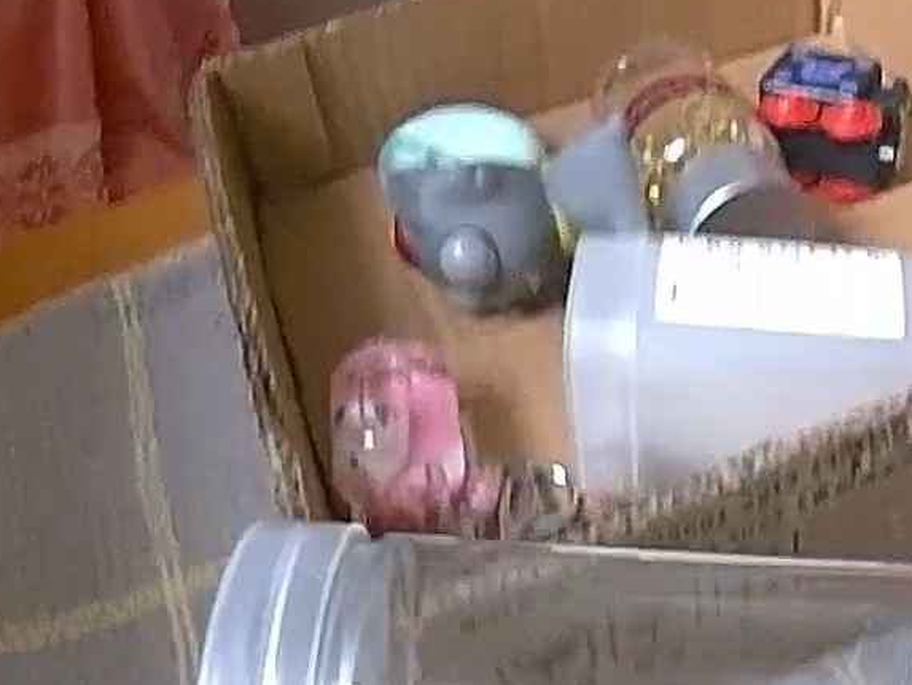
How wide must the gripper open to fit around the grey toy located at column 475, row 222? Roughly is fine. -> 4 cm
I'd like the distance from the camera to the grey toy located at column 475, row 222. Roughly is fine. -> 32 cm
